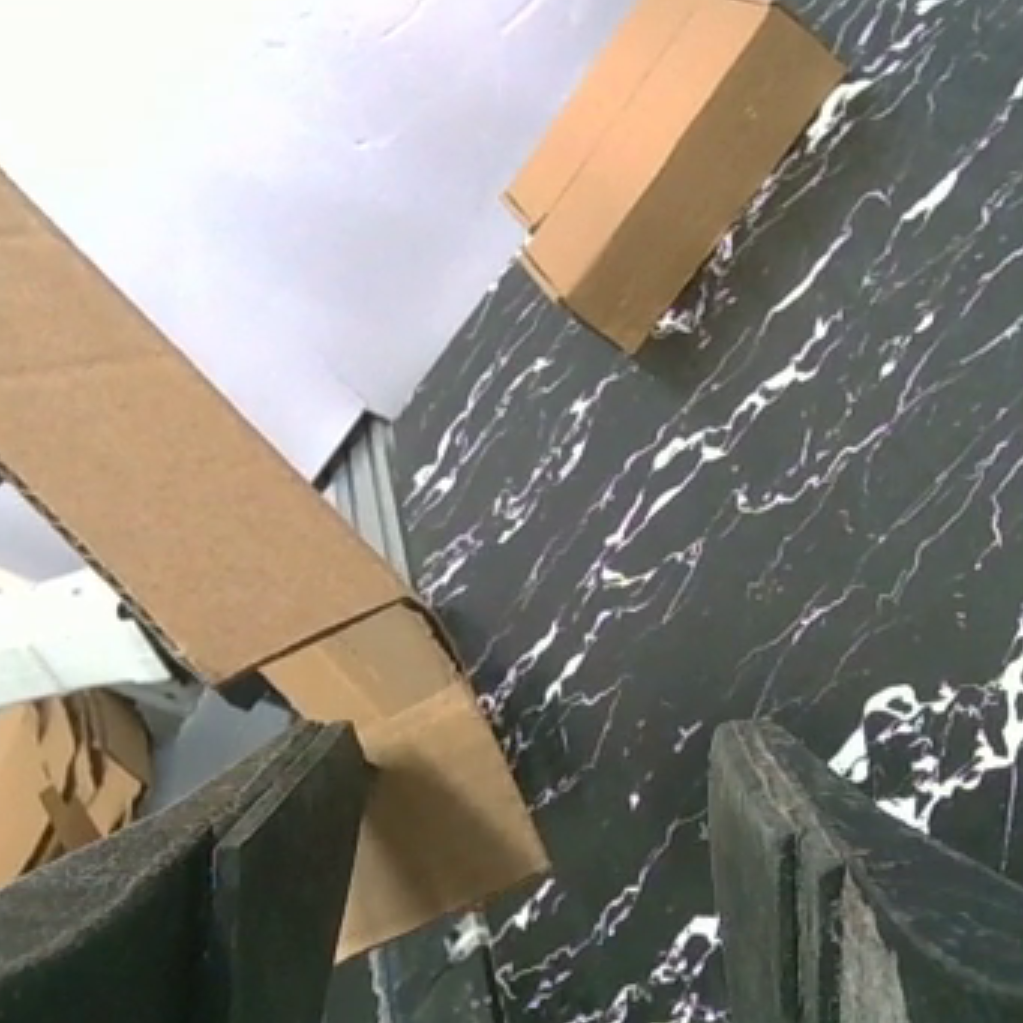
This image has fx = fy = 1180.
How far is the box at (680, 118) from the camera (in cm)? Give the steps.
True span ≈ 18.0 cm
Endpoints: (549, 296), (769, 0)
Span in the image = √((769 - 549)² + (296 - 0)²) = 369 px
Depth = focal length · true span / span in the image = 1180 · 18.0 / 369 = 57.6 cm
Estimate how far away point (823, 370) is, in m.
0.495
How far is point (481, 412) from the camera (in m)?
0.772
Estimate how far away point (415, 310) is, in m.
0.890
